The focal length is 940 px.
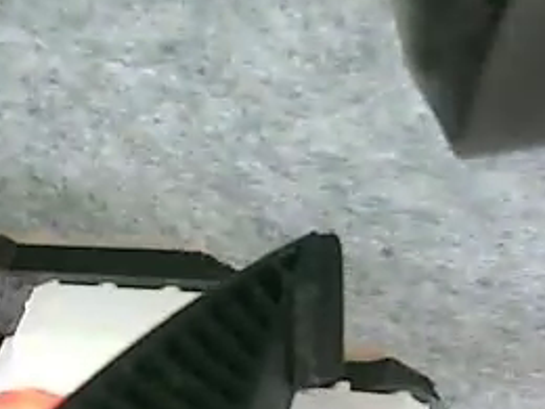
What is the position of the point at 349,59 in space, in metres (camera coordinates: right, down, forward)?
(0.011, -0.022, 0.142)

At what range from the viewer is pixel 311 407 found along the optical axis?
23.2 centimetres

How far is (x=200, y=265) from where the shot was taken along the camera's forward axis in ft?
0.687

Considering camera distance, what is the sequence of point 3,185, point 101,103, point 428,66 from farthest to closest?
point 3,185, point 101,103, point 428,66

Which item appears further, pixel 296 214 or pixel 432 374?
pixel 432 374

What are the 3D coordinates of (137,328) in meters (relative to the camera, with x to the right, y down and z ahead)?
(-0.029, 0.026, 0.216)

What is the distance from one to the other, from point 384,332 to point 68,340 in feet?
0.230

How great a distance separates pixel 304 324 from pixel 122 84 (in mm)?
60

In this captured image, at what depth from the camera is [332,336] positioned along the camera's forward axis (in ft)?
0.417

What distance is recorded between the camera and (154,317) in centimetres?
21.5

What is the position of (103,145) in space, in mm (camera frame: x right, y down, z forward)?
(-31, -11, 179)

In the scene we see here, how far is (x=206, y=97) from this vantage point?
0.521ft

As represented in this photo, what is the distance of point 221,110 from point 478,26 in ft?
0.165

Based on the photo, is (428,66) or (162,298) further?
(162,298)

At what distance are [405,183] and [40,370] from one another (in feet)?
0.363

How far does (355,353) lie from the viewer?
8.97 inches

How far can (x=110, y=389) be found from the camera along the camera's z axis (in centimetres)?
10.4

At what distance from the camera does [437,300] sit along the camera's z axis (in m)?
0.198

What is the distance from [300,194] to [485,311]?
51mm

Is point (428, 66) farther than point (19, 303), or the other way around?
point (19, 303)

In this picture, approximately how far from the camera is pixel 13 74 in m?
0.167

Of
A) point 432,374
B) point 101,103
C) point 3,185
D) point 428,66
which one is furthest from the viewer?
point 432,374

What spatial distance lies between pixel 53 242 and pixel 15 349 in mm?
31
